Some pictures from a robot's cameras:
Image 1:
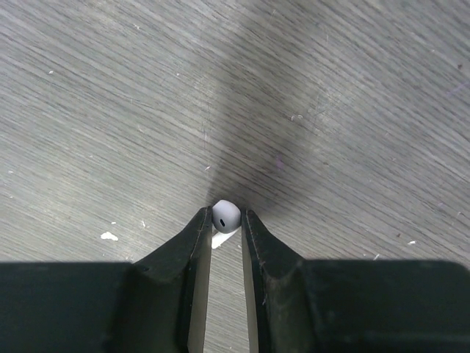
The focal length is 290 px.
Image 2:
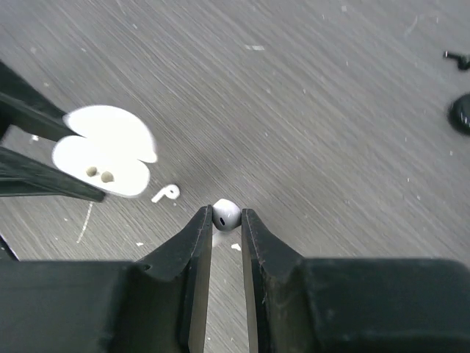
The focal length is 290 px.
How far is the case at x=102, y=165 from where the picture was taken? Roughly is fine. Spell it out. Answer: six inches
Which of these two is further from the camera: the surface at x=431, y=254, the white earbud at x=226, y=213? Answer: the surface at x=431, y=254
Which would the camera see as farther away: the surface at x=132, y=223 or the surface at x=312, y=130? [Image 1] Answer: the surface at x=132, y=223
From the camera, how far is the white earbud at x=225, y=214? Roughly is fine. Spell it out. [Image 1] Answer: six inches
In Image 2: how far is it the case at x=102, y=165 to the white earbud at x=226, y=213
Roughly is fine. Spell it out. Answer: three inches
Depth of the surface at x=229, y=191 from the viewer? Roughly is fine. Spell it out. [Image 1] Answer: six inches
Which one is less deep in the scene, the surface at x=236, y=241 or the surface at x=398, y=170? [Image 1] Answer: the surface at x=398, y=170
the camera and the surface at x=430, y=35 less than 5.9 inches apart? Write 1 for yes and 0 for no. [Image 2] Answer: 0
